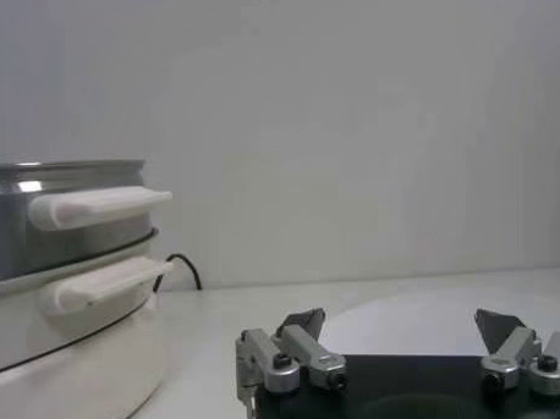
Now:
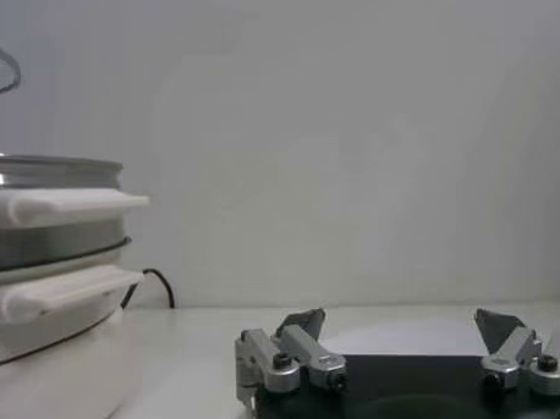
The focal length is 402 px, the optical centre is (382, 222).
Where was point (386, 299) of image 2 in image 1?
[402, 273]
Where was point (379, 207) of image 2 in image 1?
[390, 183]
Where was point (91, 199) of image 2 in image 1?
[120, 198]
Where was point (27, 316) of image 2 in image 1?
[77, 308]
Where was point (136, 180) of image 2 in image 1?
[154, 169]
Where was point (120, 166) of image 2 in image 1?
[142, 162]
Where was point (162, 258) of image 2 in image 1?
[185, 243]
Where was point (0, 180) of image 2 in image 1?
[38, 186]
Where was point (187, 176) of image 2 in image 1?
[203, 163]
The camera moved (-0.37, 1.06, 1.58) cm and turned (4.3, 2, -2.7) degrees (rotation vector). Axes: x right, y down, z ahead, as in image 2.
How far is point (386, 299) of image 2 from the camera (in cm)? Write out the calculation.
Match in image 1: (402, 273)
Lens distortion: small
Corrected for the turn = (402, 273) rotated by (-4.3, -2, 2.7) degrees = (385, 305)
Shift in y = 305 − 299 = 6 px, too small to triangulate
Estimated depth ≈ 66.7 cm
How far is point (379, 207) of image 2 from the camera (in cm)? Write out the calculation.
Match in image 1: (390, 183)
Lens distortion: small
Corrected for the turn = (390, 183) rotated by (-4.3, -2, 2.7) degrees = (377, 213)
Shift in y = 213 − 207 = 6 px, too small to triangulate
Estimated depth ≈ 64.9 cm
